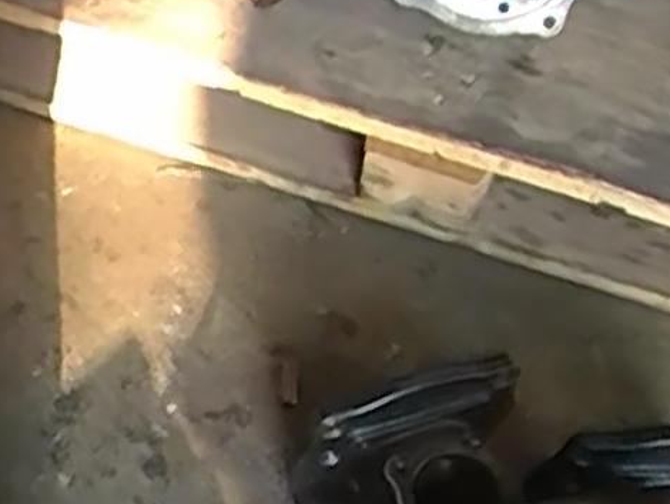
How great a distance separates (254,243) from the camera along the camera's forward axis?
0.906m

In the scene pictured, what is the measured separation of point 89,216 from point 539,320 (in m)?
0.388

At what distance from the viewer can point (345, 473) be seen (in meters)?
0.681

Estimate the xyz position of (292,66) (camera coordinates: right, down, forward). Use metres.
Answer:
(-0.033, -0.145, 0.829)

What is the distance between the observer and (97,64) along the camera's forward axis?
91.5cm

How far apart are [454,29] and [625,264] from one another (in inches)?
9.31

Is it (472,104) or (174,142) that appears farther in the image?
(174,142)

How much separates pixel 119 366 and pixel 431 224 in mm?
285

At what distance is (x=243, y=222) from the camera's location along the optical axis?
3.009 feet

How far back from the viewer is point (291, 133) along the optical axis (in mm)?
928

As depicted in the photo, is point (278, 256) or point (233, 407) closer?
point (233, 407)

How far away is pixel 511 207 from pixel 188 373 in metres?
0.312

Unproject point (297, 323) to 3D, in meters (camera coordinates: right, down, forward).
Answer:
(-0.031, 0.058, 0.870)

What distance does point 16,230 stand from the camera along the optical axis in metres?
0.870

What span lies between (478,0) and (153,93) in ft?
0.929

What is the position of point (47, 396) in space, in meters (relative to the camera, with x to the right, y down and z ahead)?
(-0.213, 0.107, 0.782)

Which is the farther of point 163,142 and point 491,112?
point 163,142

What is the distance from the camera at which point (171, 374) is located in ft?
2.654

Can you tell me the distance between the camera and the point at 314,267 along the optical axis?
0.891m

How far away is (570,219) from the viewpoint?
89.9 centimetres

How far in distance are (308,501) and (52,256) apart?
0.979ft
